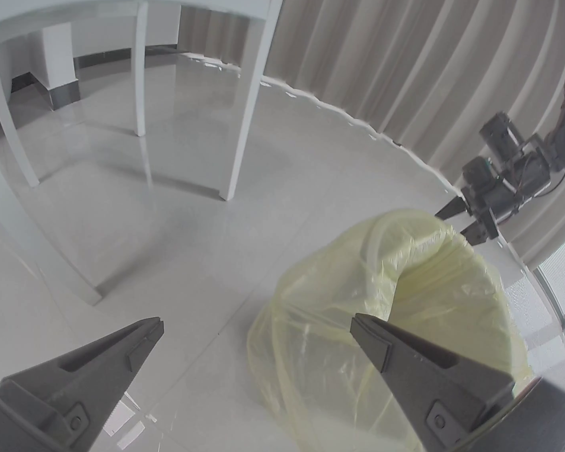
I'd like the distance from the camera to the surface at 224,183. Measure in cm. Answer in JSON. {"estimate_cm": 42.2}
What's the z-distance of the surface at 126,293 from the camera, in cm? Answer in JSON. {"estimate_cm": 26.0}
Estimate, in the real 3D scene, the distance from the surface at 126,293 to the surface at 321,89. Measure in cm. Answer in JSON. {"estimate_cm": 143.7}
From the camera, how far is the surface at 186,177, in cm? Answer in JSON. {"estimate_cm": 45.6}
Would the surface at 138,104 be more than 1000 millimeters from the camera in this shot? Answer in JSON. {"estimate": false}
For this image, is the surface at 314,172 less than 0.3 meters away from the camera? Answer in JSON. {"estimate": false}
